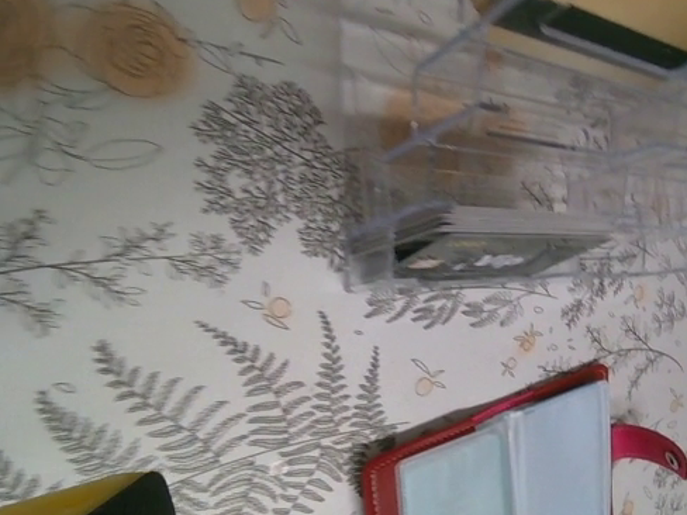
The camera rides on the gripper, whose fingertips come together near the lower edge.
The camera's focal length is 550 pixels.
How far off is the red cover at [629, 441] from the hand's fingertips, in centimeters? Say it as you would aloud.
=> twenty-six centimetres
